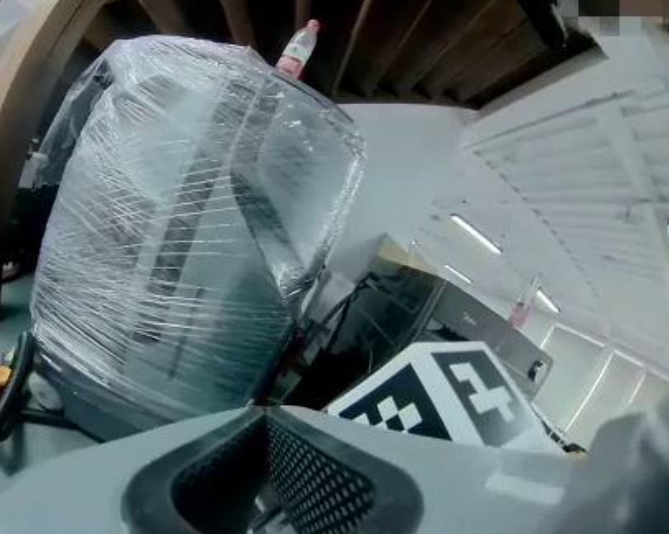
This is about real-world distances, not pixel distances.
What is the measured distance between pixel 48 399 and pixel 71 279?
0.414 meters

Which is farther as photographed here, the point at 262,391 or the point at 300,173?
the point at 262,391

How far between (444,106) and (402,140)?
519mm

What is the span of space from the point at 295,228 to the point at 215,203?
0.551 ft

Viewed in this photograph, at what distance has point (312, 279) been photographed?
59.5cm

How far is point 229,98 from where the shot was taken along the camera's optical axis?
1.273 ft

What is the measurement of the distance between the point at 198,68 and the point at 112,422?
0.853 meters

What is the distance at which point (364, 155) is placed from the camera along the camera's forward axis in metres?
0.581

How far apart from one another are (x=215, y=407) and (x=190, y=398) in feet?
0.219

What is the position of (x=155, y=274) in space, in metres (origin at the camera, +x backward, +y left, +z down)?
(-0.386, 0.331, 0.010)

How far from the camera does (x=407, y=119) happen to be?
1890mm

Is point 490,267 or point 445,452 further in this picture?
point 490,267

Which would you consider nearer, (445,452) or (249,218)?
(445,452)

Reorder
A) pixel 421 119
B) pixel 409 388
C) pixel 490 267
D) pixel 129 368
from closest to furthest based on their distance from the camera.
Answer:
pixel 409 388, pixel 129 368, pixel 421 119, pixel 490 267

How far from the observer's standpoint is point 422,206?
210.7cm

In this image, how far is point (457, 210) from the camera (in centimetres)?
438.6

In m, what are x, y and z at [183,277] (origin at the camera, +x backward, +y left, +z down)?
(-0.406, 0.279, 0.017)

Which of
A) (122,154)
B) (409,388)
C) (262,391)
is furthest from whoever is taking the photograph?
(262,391)

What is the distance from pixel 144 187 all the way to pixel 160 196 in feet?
0.130

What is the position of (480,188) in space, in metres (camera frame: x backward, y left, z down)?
(-3.363, -2.050, -1.076)

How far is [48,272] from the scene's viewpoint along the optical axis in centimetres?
31.3

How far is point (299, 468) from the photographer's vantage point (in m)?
0.075

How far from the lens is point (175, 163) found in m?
0.371
